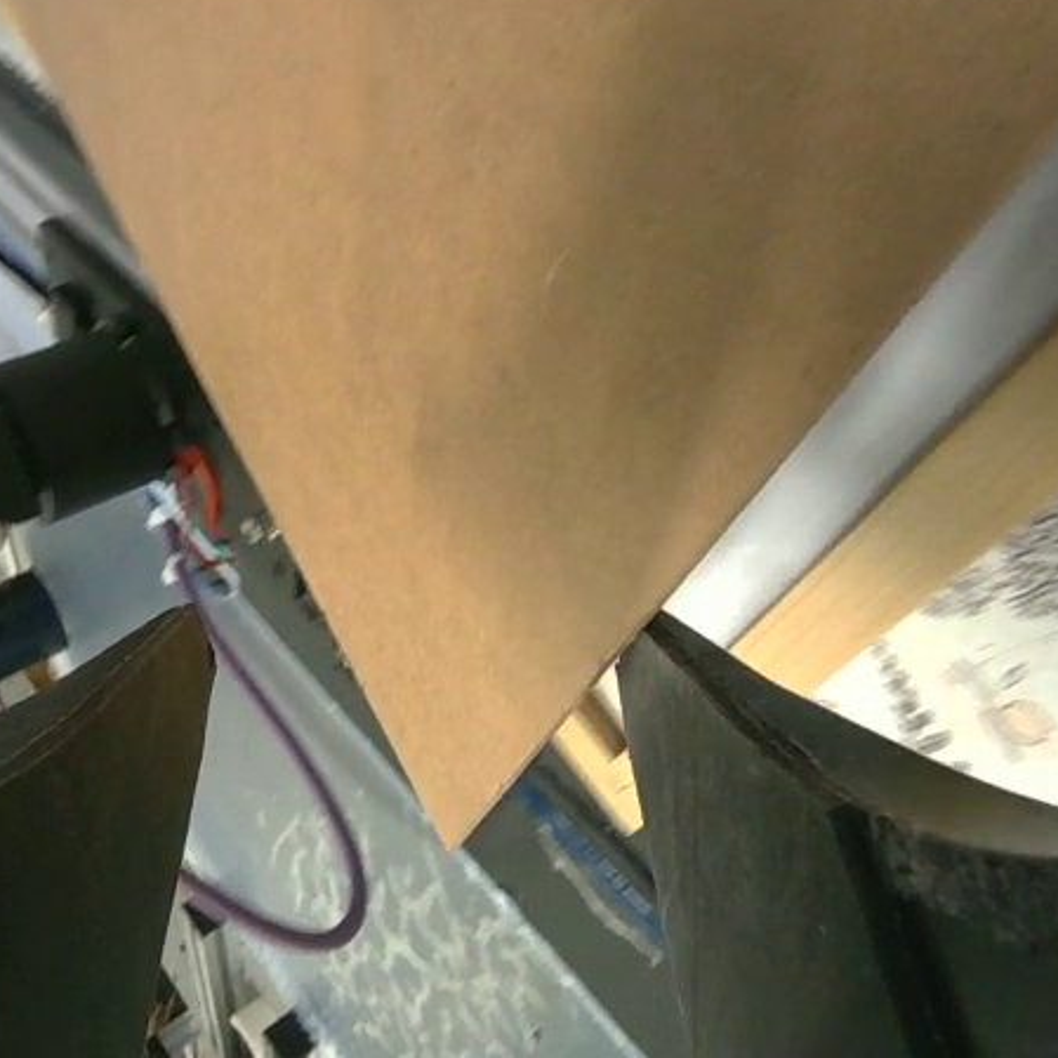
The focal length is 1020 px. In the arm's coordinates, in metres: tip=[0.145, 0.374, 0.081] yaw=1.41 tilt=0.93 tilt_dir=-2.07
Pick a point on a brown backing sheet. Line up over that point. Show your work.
Brown backing sheet: at (550, 184)
Going straight down, the gripper lands at: (560, 550)
Gap right in the picture ≈ -0.015 m
Gap up in the picture ≈ 0.054 m
Picture right, in the arm's axes = (cos(yaw), sin(yaw)) = (cos(1.41), sin(1.41)) = (0.160, 0.987)
Picture up, in the arm's axes = (-sin(yaw), cos(yaw)) = (-0.987, 0.160)
Move = gap right × picture right + gap up × picture up = -0.015 × (0.160, 0.987) + 0.054 × (-0.987, 0.160) = (-0.056, -0.006) m
Goal = tip + move = (0.145, 0.374) + (-0.056, -0.006) = (0.089, 0.368) m
Distance to move = √((-0.056)² + (-0.006)²) = 0.056 m
Already lined up (within 0.02 m)? 0.056 ≥ 0.02, so no
